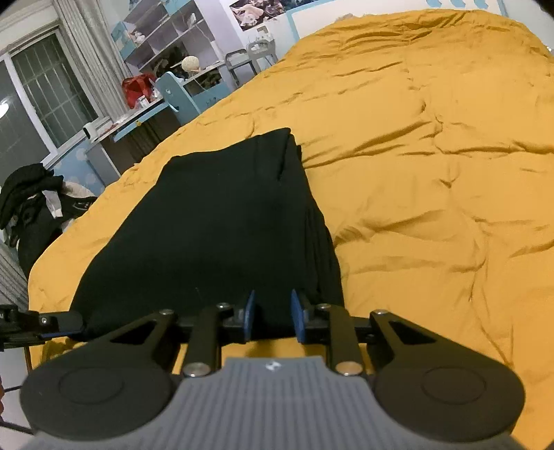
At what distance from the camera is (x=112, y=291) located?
0.704 ft

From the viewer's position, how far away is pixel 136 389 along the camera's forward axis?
0.154 ft

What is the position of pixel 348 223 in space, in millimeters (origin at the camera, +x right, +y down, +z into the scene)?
(63, -6, 216)

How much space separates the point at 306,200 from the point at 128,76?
3042 mm

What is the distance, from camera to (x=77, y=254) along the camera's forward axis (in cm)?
36.4

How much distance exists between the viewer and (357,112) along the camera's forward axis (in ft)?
1.35

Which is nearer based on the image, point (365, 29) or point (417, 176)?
point (417, 176)

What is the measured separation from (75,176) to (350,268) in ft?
9.07

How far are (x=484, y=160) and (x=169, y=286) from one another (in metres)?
0.34

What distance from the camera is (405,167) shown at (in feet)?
0.81

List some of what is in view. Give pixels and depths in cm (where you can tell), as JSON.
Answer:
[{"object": "garment", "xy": [215, 225]}, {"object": "duvet", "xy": [432, 155], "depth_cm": 24.5}, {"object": "blue desk", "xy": [145, 114], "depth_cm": 178.3}]

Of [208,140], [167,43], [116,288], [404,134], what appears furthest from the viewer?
[167,43]

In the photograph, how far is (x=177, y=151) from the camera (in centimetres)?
61.4

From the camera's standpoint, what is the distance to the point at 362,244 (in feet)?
0.64

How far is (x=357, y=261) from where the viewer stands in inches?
7.20

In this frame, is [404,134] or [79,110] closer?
[404,134]

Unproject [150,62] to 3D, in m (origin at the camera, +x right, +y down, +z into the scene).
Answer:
(-1.351, -1.810, 2.089)

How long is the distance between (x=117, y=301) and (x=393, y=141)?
366mm
